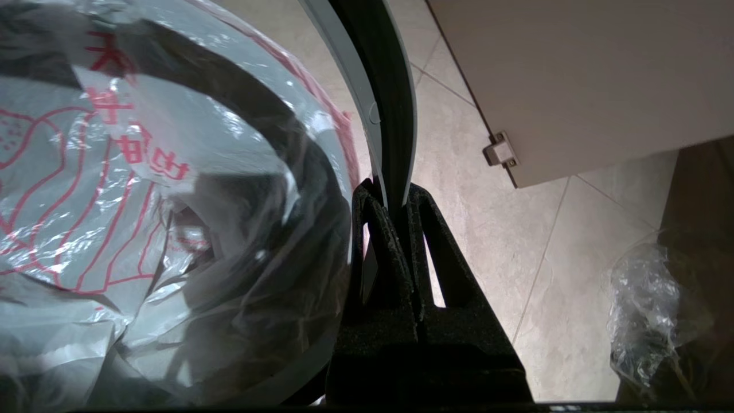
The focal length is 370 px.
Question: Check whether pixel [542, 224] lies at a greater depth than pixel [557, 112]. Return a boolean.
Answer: True

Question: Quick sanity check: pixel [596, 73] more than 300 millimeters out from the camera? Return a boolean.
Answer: True

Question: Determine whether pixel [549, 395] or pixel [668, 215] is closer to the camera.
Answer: Pixel [549, 395].

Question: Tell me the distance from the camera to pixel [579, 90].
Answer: 426 millimeters.

